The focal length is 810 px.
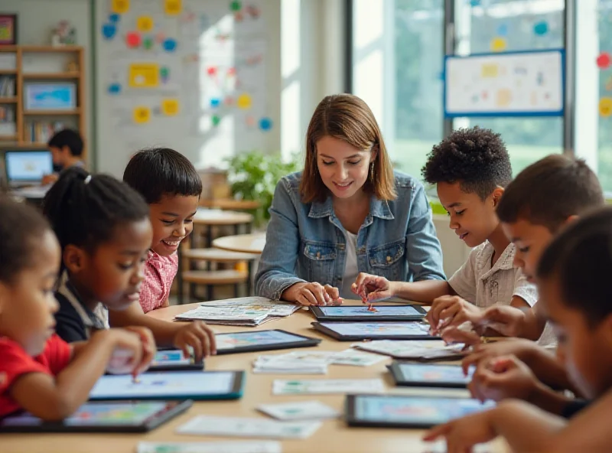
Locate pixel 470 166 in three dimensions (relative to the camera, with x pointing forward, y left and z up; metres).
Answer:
(2.19, -0.44, 0.16)

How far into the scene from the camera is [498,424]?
1065mm

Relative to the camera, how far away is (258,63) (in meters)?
7.67

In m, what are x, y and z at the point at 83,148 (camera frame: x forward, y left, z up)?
(7.24, 2.00, 0.69)

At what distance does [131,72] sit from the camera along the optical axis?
7.67m

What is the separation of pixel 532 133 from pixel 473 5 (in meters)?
1.12

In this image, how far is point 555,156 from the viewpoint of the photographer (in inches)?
62.6

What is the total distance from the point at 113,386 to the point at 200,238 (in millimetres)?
5546

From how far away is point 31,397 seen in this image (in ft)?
3.94

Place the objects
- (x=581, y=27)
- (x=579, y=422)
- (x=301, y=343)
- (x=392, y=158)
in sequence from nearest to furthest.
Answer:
(x=579, y=422) → (x=301, y=343) → (x=581, y=27) → (x=392, y=158)

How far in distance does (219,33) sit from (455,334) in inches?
252

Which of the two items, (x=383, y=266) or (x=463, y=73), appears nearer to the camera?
(x=383, y=266)

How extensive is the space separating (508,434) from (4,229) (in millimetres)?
772

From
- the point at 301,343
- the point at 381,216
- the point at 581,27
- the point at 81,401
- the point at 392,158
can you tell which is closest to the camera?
the point at 81,401

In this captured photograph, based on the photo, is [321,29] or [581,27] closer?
[581,27]

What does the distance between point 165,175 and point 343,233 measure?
0.68 metres

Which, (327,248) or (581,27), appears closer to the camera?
(327,248)

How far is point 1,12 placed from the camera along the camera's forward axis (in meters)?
7.62

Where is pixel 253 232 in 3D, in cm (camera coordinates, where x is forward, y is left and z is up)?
(666, 43, -5)

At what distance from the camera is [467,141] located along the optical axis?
2256mm

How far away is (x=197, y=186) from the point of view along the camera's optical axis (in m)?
2.22

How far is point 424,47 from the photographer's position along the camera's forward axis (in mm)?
6773

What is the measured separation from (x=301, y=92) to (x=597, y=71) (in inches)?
119
